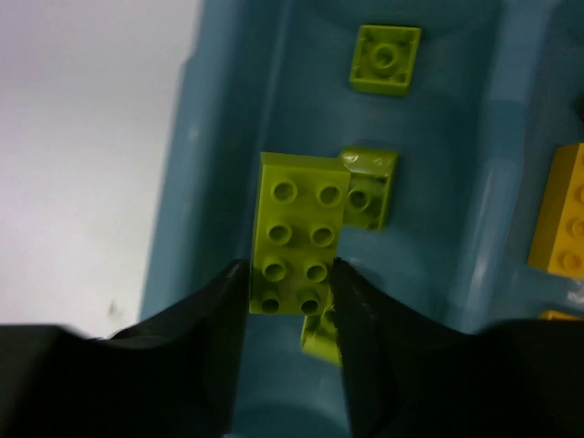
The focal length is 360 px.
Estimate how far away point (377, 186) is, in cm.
19.8
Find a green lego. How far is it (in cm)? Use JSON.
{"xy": [386, 49], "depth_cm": 19.3}
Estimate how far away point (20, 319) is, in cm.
31.9
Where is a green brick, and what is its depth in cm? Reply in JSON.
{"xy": [371, 166], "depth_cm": 19.8}
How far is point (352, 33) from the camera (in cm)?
20.3
